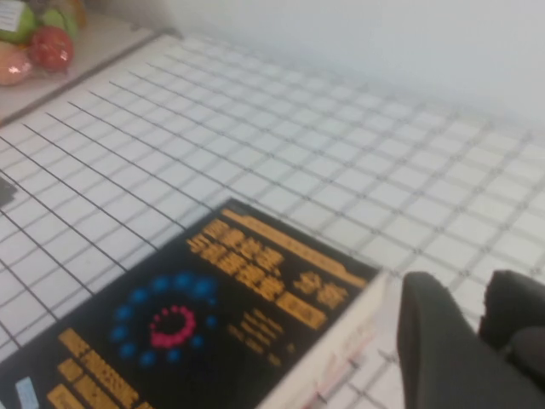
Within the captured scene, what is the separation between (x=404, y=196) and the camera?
1.867ft

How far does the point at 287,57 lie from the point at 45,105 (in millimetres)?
402

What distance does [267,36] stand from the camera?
0.854 metres

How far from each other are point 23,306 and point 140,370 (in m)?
0.206

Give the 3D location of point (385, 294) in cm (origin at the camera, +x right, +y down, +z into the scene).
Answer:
(10.9, 7.7, 47.0)

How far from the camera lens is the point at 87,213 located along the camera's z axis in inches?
24.28

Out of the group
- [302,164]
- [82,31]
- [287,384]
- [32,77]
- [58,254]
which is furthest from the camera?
[82,31]

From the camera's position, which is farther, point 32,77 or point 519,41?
point 32,77

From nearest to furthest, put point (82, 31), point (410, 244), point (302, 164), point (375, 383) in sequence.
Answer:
point (375, 383) → point (410, 244) → point (302, 164) → point (82, 31)

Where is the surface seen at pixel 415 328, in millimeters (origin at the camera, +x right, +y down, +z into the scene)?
(29, 23, 101)

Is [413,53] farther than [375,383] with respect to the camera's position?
Yes

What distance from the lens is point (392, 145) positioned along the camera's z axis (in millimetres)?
644

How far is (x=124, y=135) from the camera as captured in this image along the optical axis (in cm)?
74.2

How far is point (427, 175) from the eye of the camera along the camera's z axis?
1.938 feet

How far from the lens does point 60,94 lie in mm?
873

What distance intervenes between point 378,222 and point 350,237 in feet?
0.120

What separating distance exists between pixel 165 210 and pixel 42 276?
0.148 metres

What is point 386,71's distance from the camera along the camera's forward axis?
725mm

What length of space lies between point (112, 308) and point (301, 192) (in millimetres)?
260

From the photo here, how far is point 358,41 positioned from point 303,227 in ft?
1.068

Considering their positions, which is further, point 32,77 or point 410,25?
point 32,77

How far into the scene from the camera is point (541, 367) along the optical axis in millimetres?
98

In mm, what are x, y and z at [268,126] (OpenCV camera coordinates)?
(4, -117, 714)
